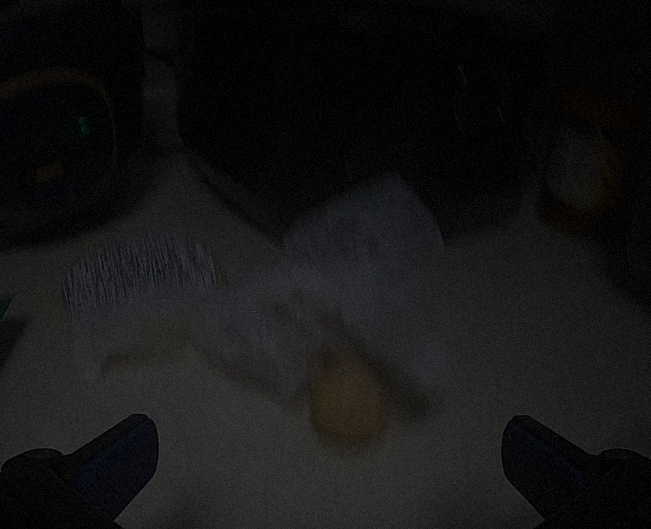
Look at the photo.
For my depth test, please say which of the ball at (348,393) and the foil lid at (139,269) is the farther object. The foil lid, it's more distant.
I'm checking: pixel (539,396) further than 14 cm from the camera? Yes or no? yes
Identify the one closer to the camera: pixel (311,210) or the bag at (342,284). The bag at (342,284) is in front.
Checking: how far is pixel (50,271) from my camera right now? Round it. Roughly 39 cm.
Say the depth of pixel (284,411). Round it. I'd say 28 cm.
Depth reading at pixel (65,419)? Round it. The camera is 26 cm from pixel (65,419).
